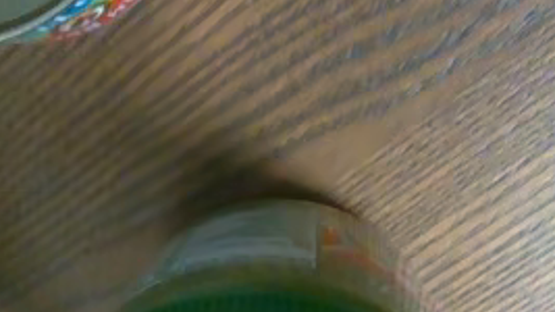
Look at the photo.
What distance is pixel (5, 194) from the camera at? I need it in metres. 0.150
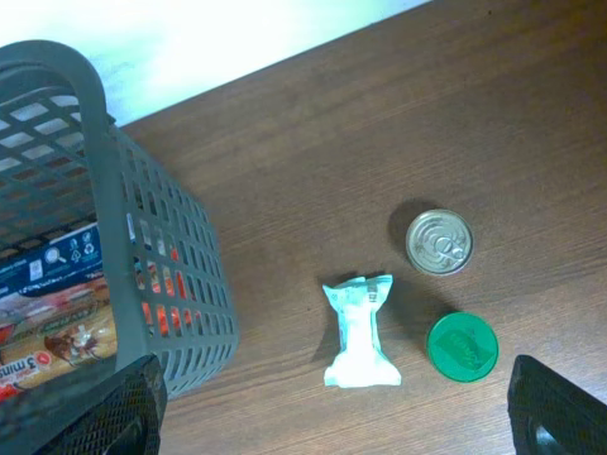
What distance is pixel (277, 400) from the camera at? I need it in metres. 0.486
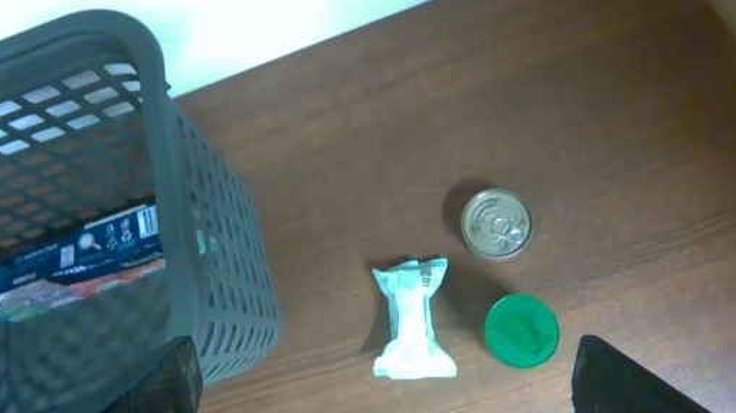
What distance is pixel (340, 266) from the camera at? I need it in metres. 0.548
